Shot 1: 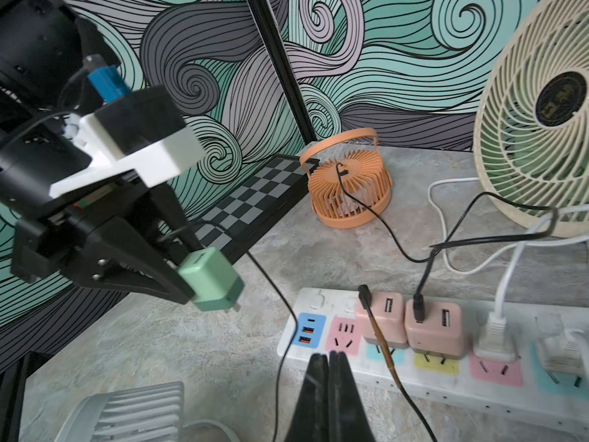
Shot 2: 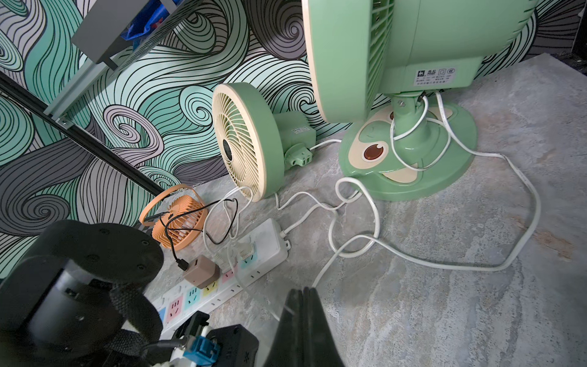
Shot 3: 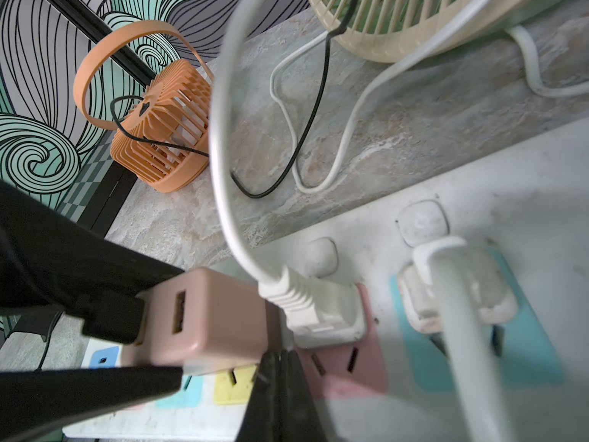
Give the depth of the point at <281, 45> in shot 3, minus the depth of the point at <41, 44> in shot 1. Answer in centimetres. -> 14.4 cm
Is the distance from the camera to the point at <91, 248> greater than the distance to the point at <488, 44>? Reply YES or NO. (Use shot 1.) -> NO
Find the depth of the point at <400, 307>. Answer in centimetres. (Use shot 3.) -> 9.6 cm
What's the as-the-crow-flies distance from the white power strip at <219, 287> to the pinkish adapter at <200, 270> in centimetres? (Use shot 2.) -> 4.4 cm
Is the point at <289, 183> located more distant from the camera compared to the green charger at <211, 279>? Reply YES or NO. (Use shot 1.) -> YES
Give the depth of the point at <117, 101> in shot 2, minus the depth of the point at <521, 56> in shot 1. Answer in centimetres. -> 32.5 cm
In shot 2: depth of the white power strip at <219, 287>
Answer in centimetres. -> 35.7 cm
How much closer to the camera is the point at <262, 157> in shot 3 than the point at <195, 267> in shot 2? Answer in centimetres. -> 10.8 cm
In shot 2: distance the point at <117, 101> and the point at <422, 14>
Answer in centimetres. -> 73.7 cm
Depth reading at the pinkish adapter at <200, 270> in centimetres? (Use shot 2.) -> 34.7 cm
